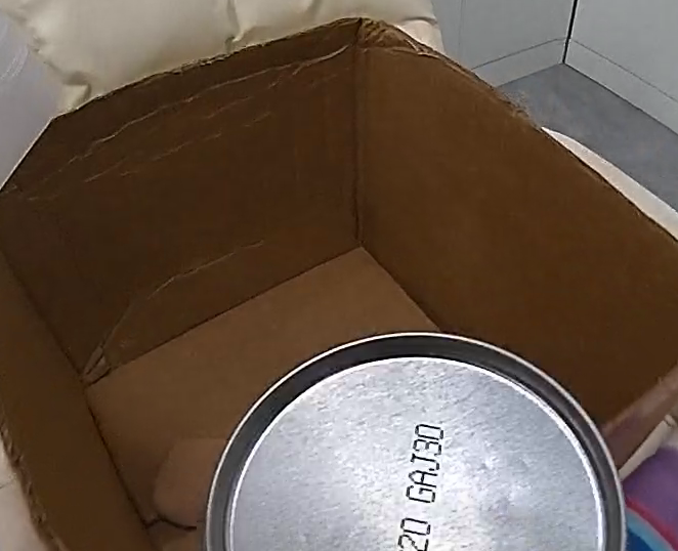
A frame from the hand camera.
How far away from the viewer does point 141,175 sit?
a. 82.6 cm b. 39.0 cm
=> b
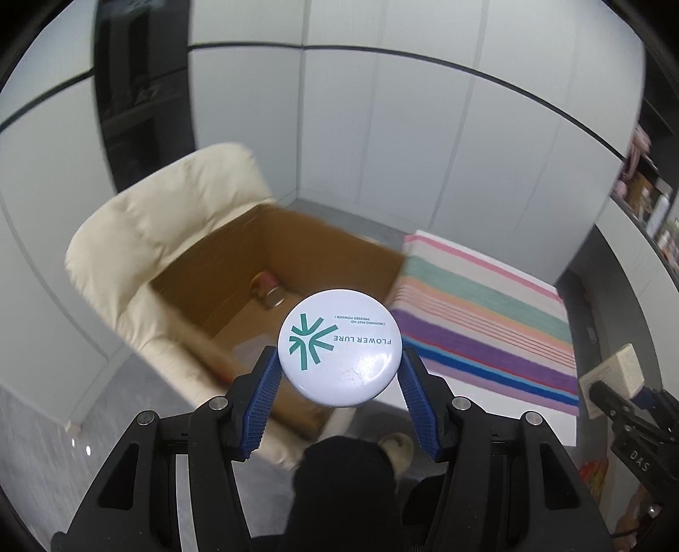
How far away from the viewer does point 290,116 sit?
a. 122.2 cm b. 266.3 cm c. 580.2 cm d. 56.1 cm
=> a
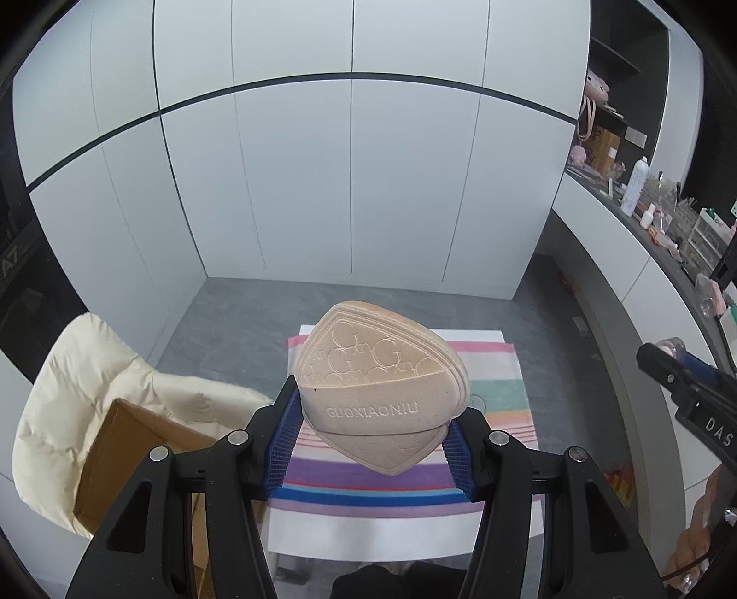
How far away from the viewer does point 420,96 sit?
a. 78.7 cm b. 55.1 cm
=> a
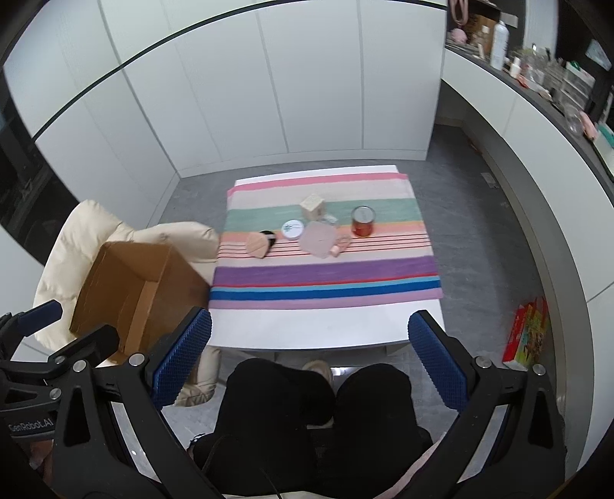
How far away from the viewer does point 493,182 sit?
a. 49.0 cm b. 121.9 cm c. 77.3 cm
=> b
